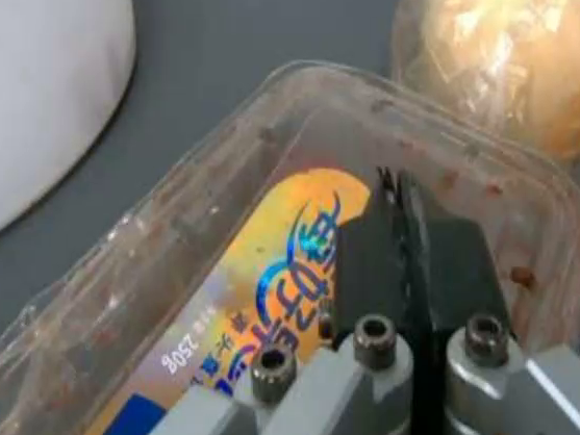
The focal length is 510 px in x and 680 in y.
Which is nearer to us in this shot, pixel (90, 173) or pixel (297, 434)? Pixel (297, 434).
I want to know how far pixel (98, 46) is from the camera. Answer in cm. 20.7 centimetres.
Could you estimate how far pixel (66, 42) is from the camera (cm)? 18.9 centimetres.
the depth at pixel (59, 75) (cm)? 19.1 centimetres.
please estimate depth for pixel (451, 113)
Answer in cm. 17.1 centimetres.
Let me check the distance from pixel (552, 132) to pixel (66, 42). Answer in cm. 17.1 centimetres.
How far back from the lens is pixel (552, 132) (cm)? 16.3 centimetres.
